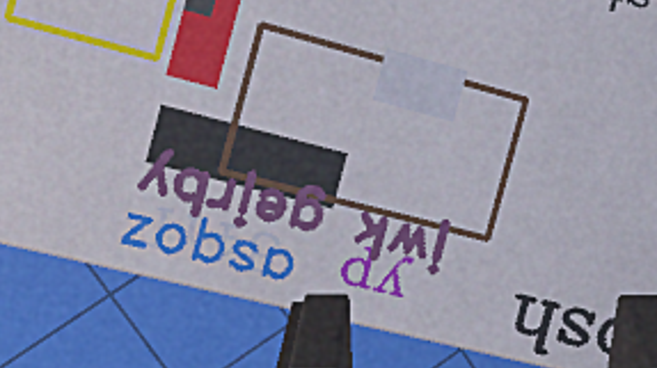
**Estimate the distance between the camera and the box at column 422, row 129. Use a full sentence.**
The estimated depth of the box at column 422, row 129 from the camera is 17.4 cm.

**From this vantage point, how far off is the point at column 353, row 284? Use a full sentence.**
From where the picture was taken, the point at column 353, row 284 is about 17.8 cm away.

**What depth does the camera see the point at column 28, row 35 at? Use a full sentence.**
The point at column 28, row 35 lies at roughly 17.1 cm from the camera.

